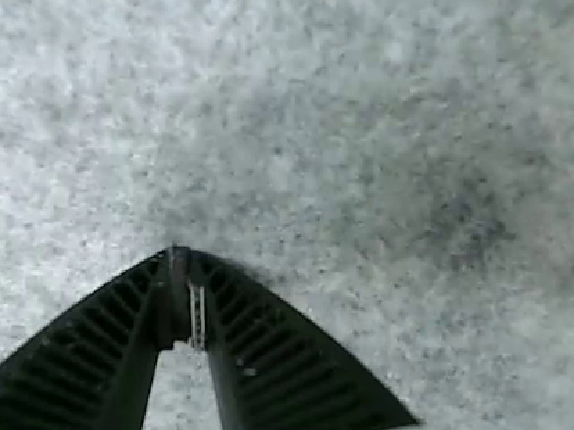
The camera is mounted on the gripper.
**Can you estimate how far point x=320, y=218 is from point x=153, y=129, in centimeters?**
3.5

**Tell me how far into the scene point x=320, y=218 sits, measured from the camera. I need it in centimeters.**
11.9

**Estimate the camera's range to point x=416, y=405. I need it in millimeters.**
140

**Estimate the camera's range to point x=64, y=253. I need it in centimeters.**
11.6

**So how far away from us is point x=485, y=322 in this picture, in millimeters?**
132

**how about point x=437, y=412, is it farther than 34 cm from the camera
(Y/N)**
N

